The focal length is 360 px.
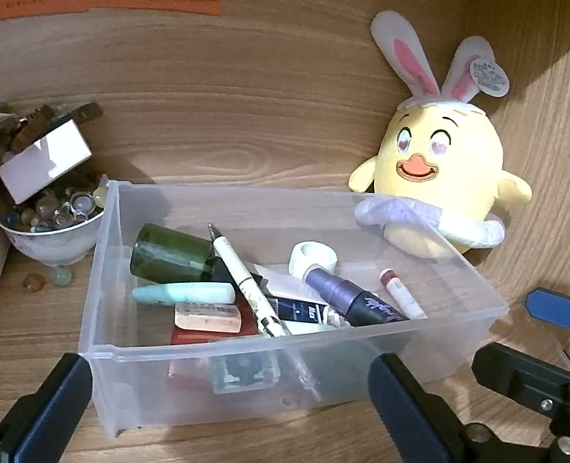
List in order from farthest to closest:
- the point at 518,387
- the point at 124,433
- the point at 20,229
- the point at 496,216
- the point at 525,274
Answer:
the point at 496,216 > the point at 525,274 > the point at 20,229 > the point at 124,433 > the point at 518,387

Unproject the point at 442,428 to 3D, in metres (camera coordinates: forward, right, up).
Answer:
(0.068, 0.038, -0.043)

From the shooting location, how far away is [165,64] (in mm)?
295

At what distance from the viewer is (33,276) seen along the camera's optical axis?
236mm

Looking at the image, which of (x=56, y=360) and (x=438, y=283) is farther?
(x=438, y=283)

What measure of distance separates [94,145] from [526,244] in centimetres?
47.9

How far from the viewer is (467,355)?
0.237m

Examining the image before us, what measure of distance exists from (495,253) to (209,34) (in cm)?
40.5

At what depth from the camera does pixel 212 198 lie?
0.275 meters

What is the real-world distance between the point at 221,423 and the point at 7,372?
14.5 centimetres

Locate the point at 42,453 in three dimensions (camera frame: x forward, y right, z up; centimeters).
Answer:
(5.5, -5.2, -5.0)

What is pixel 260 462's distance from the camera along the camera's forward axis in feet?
0.550

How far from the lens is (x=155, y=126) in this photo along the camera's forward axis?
12.66 inches

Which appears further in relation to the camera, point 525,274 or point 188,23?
point 525,274

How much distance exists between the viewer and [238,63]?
1.067 feet

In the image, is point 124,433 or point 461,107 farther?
point 461,107

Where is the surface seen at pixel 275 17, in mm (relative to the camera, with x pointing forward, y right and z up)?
(314, -2, 213)

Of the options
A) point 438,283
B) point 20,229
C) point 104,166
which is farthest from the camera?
point 104,166

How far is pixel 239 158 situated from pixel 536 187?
343mm

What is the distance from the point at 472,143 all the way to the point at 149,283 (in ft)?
1.073

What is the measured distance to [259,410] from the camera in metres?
0.188

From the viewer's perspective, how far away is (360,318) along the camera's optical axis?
23.5 centimetres

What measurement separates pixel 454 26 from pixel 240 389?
49.2cm
